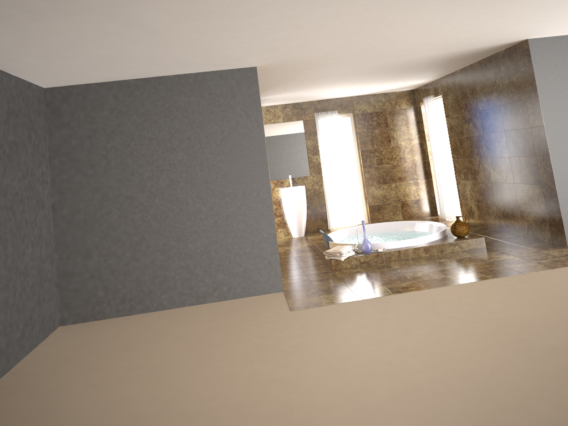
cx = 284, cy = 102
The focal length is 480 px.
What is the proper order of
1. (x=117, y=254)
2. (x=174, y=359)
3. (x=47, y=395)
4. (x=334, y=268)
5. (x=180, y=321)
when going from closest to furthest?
(x=47, y=395)
(x=174, y=359)
(x=180, y=321)
(x=117, y=254)
(x=334, y=268)

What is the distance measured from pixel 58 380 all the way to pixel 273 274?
2284 millimetres

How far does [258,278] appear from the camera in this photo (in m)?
5.18

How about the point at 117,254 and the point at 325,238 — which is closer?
the point at 117,254

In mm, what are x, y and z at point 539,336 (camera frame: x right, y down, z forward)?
(1740, 1588, 3258)

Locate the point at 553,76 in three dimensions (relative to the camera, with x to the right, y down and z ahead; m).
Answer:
(3.28, -0.32, 5.83)

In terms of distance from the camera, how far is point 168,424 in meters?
2.71

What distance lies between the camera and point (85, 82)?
5.24 meters

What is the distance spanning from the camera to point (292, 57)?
5.25 m

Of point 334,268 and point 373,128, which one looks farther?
point 373,128

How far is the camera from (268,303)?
4.82 meters

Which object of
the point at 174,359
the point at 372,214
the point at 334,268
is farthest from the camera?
the point at 372,214

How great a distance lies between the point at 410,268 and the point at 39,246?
155 inches

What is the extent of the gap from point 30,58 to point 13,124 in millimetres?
761

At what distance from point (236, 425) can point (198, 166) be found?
2953mm

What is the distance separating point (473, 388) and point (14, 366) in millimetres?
3552

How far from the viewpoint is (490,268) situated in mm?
5073

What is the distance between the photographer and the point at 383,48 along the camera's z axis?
538 cm

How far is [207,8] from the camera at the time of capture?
3333 millimetres

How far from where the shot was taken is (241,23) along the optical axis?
12.4 feet

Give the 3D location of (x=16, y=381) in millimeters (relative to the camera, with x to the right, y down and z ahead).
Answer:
(-2008, 2099, 3604)

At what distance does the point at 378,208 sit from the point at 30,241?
639cm
